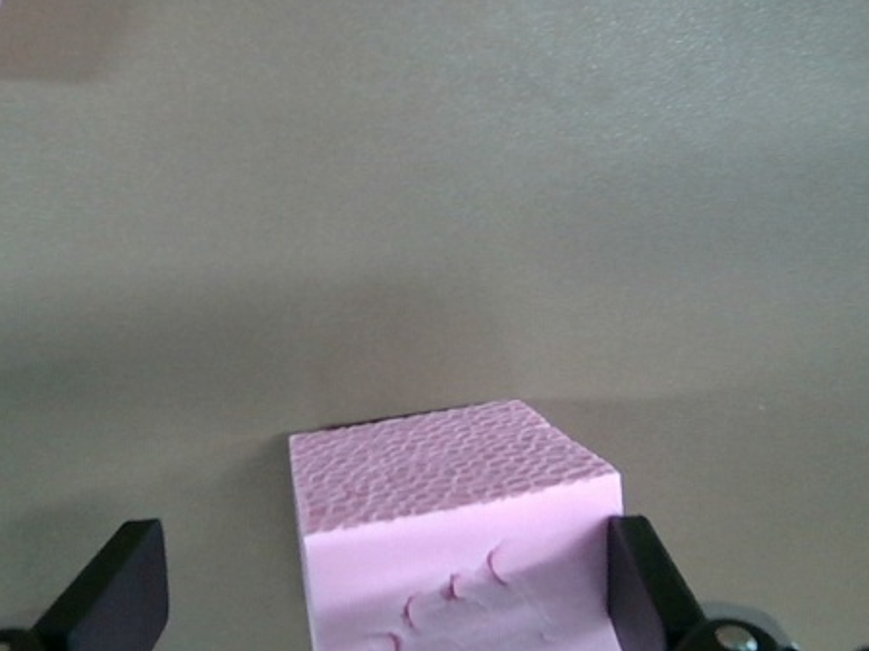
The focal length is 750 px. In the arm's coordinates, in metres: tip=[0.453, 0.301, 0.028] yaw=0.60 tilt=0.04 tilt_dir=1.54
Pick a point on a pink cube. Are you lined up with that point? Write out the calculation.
Pink cube: at (460, 566)
Spot straight below the gripper: (385, 530)
Error right in the picture ≈ 0.014 m
Error up in the picture ≈ 0.005 m, ignoring height (the point only appears below the landing spot because of the viewpoint)
Picture right, in the arm's axes = (cos(yaw), sin(yaw)) = (cos(0.60), sin(0.60)) = (0.825, 0.565)
Picture up, in the arm's axes = (-sin(yaw), cos(yaw)) = (-0.565, 0.825)
Move = error right × picture right + error up × picture up = 0.014 × (0.825, 0.565) + 0.005 × (-0.565, 0.825) = (0.009, 0.012) m
New position = tip + move = (0.453, 0.301) + (0.009, 0.012) = (0.462, 0.313) m
Length of the move = √(0.009² + 0.012²) = 0.015 m
Lined up (within 0.02 m)? 0.015 < 0.02, so yes
